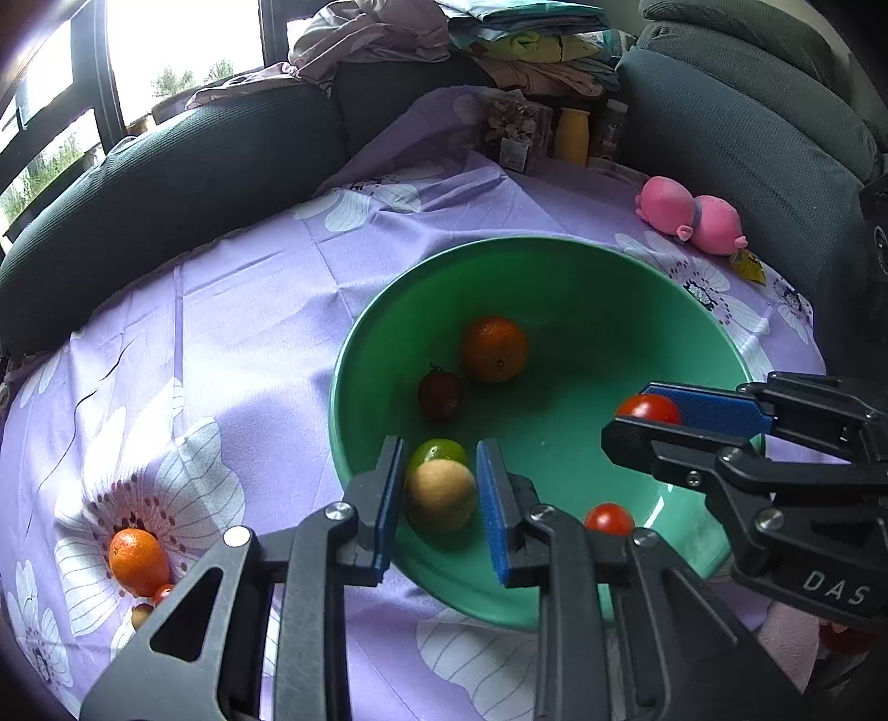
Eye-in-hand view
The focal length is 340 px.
Q: Does a push to the left in the image carry the red cherry tomato near (609, 517) toward or away from the tan round fruit near (442, 491)? Format: JSON
A: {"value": "toward"}
Q: With x growing to the right, is centre_x minus the red cherry tomato near (609, 517)'s x less than zero? Format: JSON
A: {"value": "yes"}
Q: Relative to the tangerine near (494, 341), does the tan round fruit near (442, 491) belong to the foreground or the background of the shot? Format: JSON
A: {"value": "the foreground"}
